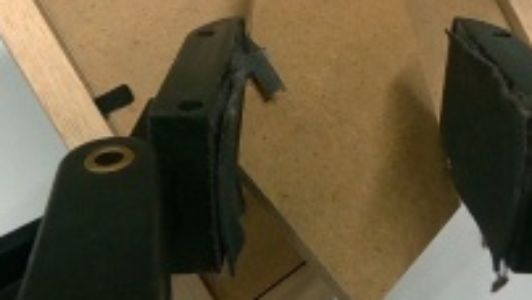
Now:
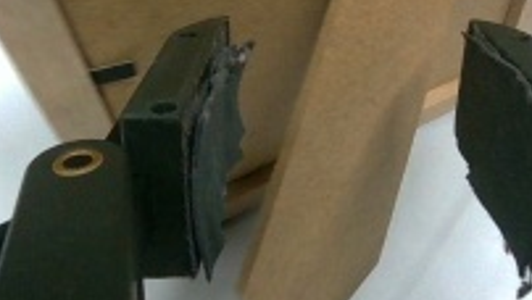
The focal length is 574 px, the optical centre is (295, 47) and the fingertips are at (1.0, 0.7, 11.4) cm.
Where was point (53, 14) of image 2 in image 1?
[53, 43]
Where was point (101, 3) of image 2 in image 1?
[88, 33]
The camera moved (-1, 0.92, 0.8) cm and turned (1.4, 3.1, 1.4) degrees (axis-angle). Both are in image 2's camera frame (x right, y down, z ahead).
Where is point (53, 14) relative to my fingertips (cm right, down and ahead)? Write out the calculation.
Match in image 1: (53, 43)
Lens distortion: small
Without the rotation = (53, 43) rotated by (-1.4, -3.1, -1.4) degrees = (16, 64)
Parallax in y = 64 - 14 = 50 px
Pixels from centre = 64 - 47 = 17 px
Depth = (focal length * move down - pixels from centre * move ahead) / parallax = (574 * 0.92 - 17 * 0.8) / 50 = (528.08 - 13.6) / 50 = 514.48 / 50 = 10.3 cm
Right of the camera = (x - centre x) * depth / focal length = (53 - 295) * 10.3 / 574 = -4.3 cm
Down from the camera = (y - centre y) * depth / focal length = (14 - 47) * 10.3 / 574 = -0.6 cm
Offset = (right, down, depth) - fingertips = (-4.3, -0.6, 10.3) - (1.0, 0.7, 11.4) = (-5.3, -1.3, -1.1) cm
Between the fingers? no
